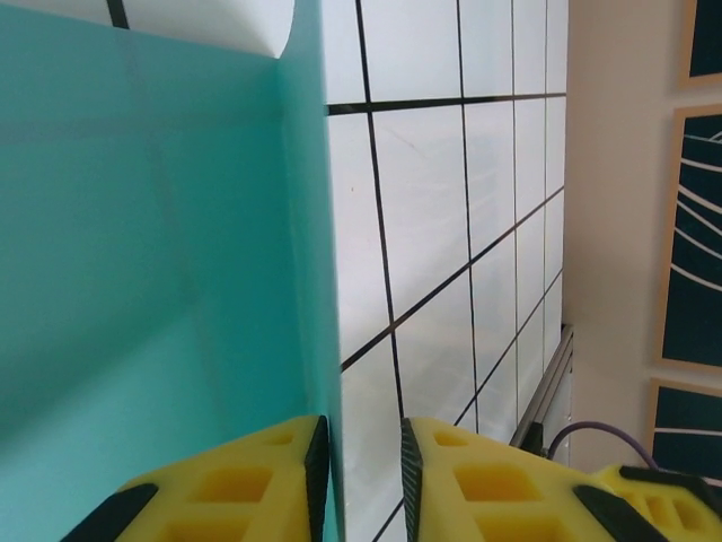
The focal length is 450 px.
How far is the spot at pixel (296, 366) beyond the spot at pixel (90, 103) as seen from the camera? No need to be exact. Answer in a sentence.
Seen from the camera, the spot at pixel (296, 366) lies further off than the spot at pixel (90, 103) by about 63 millimeters.

So how far away from us is the spot at pixel (618, 49) in this picture? No need to be exact. Answer in a sentence.
Looking through the camera, the spot at pixel (618, 49) is about 494 millimeters away.

depth of the spot at pixel (228, 439)
No need to be exact. Answer in a sentence.
From the viewpoint of this photo, the spot at pixel (228, 439) is 138 millimeters away.

Determine whether the spot at pixel (700, 96) or the spot at pixel (591, 163) is closer to the camera. Answer in a sentence.
Of the spot at pixel (700, 96) and the spot at pixel (591, 163), the camera is closer to the spot at pixel (700, 96).

What's the distance to the spot at pixel (95, 451) from the camera position? No need to be exact. Answer in a sentence.
The distance from the camera to the spot at pixel (95, 451) is 105 millimeters.

